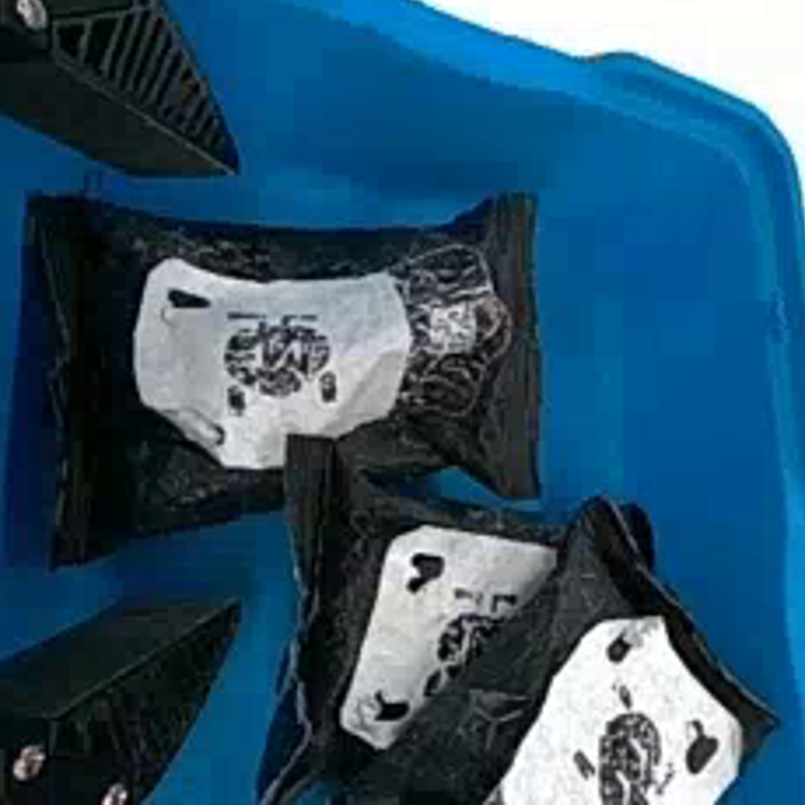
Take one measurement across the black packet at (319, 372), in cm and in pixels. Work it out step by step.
Real span ≈ 12.3 cm
Opposite edges: (50, 379), (537, 367)
Apparent span = √((537 − 50)² + (379 − 367)²) = 487 px
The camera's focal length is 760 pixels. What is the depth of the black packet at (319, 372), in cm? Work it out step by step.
Depth = focal length × real span / apparent span = 760 × 12.3 / 487 = 19.2 cm
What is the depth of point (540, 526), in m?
0.219
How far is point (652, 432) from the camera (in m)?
0.270
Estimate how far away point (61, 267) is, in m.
0.182
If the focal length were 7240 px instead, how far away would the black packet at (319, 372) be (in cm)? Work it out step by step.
Depth = focal length × real span / apparent span = 7240 × 12.3 / 487 = 182.9 cm
